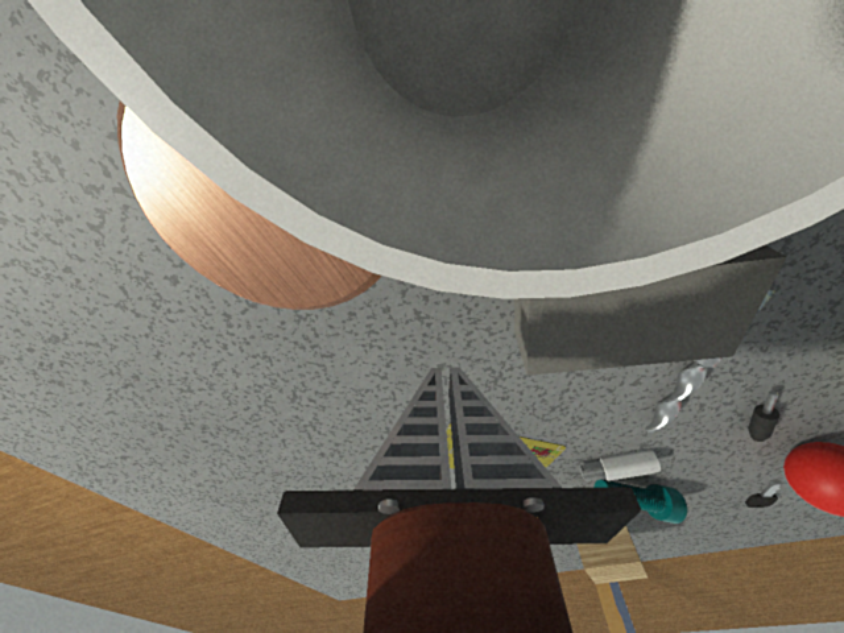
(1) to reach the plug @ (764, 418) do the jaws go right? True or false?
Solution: true
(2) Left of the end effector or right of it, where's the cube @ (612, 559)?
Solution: right
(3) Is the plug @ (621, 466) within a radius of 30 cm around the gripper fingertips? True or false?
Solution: true
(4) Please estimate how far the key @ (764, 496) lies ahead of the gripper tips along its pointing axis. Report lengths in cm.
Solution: 2.9 cm
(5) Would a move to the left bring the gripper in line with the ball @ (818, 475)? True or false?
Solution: false
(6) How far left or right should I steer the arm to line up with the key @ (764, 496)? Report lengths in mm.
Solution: right 262 mm
